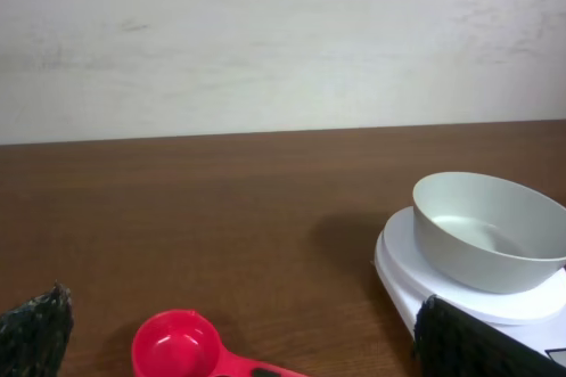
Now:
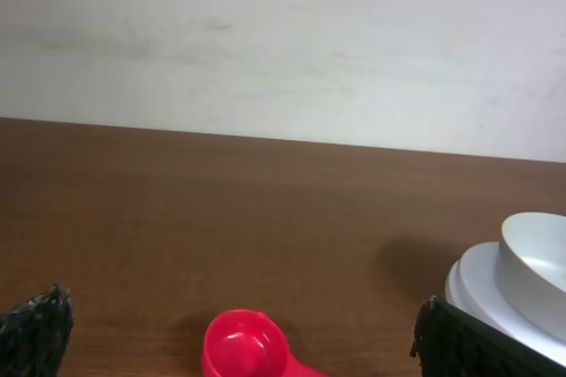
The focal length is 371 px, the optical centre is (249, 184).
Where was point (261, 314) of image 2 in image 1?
[191, 312]
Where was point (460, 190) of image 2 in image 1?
[389, 161]
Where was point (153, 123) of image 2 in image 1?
[80, 135]
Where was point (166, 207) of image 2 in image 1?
[97, 219]
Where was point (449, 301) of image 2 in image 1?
[377, 268]
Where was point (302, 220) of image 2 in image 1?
[237, 212]
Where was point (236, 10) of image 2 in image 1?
[148, 10]
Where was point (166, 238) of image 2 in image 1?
[98, 251]
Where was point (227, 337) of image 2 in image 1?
[158, 342]
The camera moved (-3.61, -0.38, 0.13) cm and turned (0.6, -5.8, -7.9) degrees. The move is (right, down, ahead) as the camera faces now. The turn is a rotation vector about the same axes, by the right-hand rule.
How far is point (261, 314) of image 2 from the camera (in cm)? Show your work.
In image 1: (191, 312)
Lens distortion: small
With the camera's turn undone = (191, 312) rotated by (-0.6, 5.8, 7.9) degrees = (212, 308)
Shift in x = 212 - 261 = -49 px
Pixels from centre = 212 - 249 = -37 px
Depth = (focal length · move right - pixels from centre · move ahead) / shift = (371 · (-3.61) - (-37) · 0.13) / (-49) = (-1339.31 - (-4.81)) / (-49) = -1334.5 / (-49) = 27.2 cm
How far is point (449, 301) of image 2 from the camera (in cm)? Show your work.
In image 1: (377, 268)
Lens distortion: small
With the camera's turn undone = (377, 268) rotated by (-0.6, 5.8, 7.9) degrees = (407, 296)
Shift in x = 407 - 449 = -42 px
Pixels from centre = 407 - 249 = 158 px
Depth = (focal length · move right - pixels from centre · move ahead) / shift = (371 · (-3.61) - 158 · 0.13) / (-42) = (-1339.31 - 20.54) / (-42) = -1359.85 / (-42) = 32.4 cm
